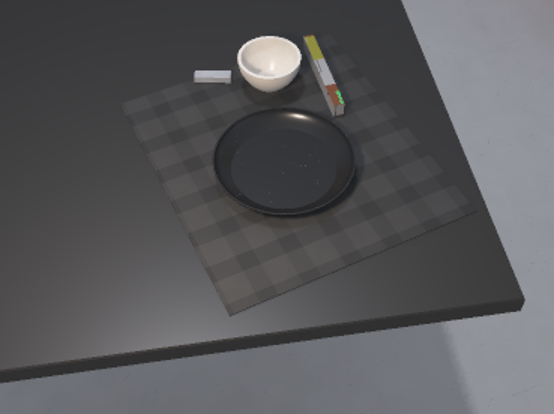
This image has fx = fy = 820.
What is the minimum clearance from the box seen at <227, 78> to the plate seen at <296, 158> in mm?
86mm
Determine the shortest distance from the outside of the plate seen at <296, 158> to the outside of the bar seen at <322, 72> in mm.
25mm
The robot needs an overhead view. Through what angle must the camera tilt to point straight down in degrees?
38 degrees
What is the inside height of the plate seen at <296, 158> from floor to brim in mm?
18mm
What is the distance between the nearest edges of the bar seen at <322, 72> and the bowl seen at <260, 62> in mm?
27mm
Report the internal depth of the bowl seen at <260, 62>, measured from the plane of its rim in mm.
44mm
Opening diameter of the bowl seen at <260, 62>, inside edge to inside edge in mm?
80mm
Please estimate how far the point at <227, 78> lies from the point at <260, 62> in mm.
55mm
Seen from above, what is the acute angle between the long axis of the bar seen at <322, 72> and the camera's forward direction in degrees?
15 degrees
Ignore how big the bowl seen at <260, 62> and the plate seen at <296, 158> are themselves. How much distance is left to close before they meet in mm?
33mm
